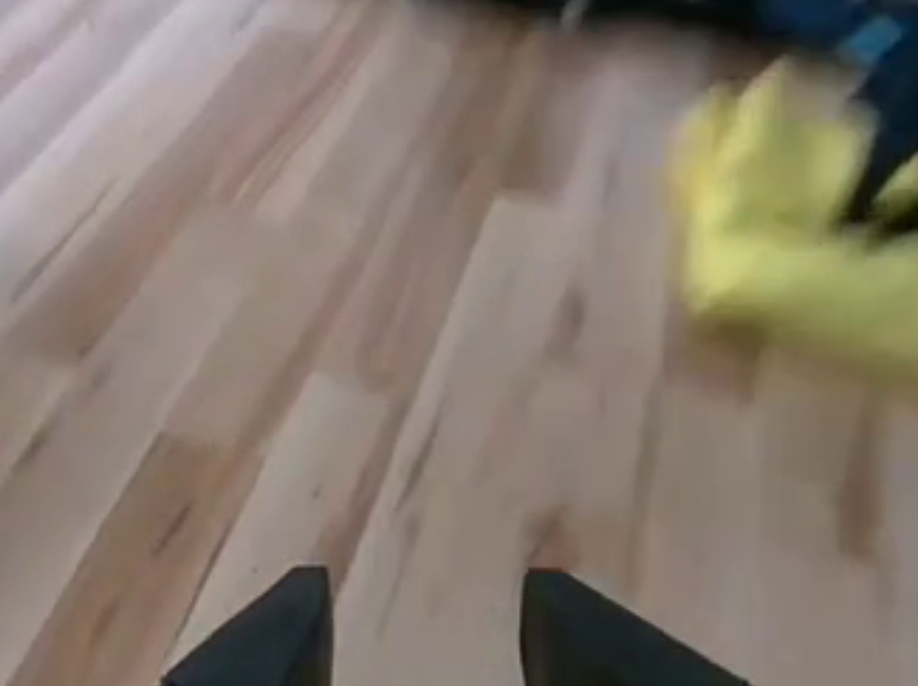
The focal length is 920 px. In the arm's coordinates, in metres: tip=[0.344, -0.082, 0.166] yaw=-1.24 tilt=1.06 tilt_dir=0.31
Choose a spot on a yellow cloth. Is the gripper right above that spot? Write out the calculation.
Yellow cloth: at (896, 306)
Where the gripper would land: below the picture
Error right in the picture ≈ 0.225 m
Error up in the picture ≈ 0.243 m
Picture right, in the arm's axes = (cos(yaw), sin(yaw)) = (cos(-1.24), sin(-1.24)) = (0.325, -0.946)
Picture up, in the arm's axes = (-sin(yaw), cos(yaw)) = (0.946, 0.325)
Move = error right × picture right + error up × picture up = 0.225 × (0.325, -0.946) + 0.243 × (0.946, 0.325) = (0.303, -0.134) m
Target = tip + move = (0.344, -0.082) + (0.303, -0.134) = (0.647, -0.216) m
Distance to move = √(0.303² + (-0.134)²) = 0.331 m
Lined up (within 0.02 m)? 0.331 ≥ 0.02, so no
